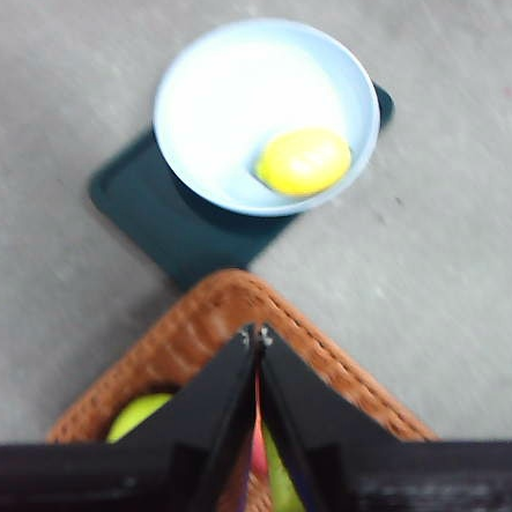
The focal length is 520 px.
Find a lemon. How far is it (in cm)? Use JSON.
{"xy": [301, 162], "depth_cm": 43.4}
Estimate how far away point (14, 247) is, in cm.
48.1
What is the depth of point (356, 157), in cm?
46.8
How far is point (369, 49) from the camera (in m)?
0.543
